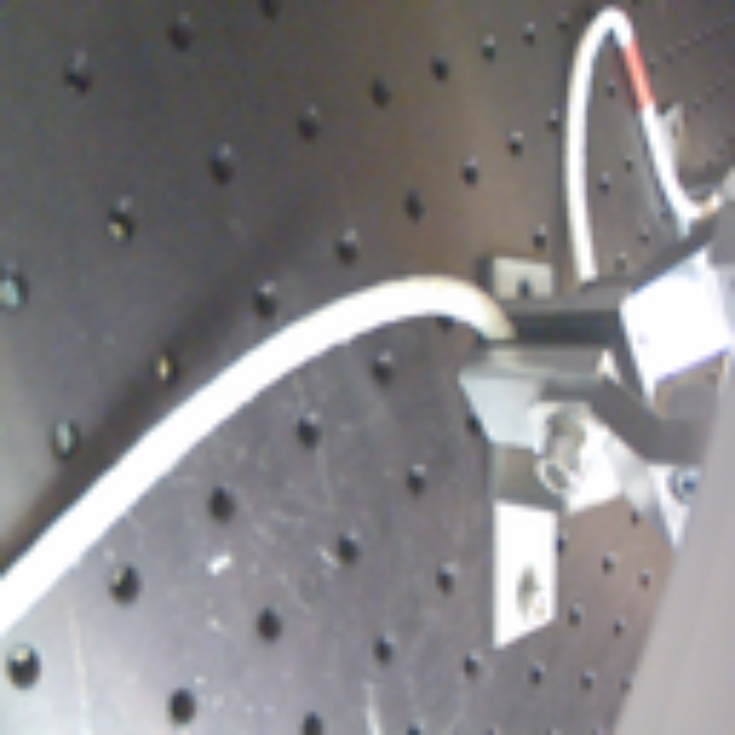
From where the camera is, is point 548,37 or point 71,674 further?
point 548,37

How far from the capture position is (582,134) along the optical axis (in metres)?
0.215

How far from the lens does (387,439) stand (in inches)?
6.11

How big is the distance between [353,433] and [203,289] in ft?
0.151

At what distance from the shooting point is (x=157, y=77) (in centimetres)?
12.1

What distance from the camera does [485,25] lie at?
18.3 cm

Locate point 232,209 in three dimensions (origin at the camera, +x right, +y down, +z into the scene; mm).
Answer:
(-29, -26, 131)

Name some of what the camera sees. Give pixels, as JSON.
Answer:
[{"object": "cable", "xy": [261, 358]}]

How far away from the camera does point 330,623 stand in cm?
14.3

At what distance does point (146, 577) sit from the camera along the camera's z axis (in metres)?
0.117

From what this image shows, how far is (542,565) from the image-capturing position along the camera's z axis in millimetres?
189

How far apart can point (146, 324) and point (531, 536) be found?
12.8cm

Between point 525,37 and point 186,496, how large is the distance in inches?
6.48

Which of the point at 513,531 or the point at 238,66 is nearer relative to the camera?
the point at 238,66

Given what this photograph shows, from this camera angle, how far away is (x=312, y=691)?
0.140 meters

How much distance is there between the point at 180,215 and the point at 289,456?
0.157 feet

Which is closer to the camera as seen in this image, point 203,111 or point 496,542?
point 203,111

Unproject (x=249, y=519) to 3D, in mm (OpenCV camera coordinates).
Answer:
(-25, 26, 132)
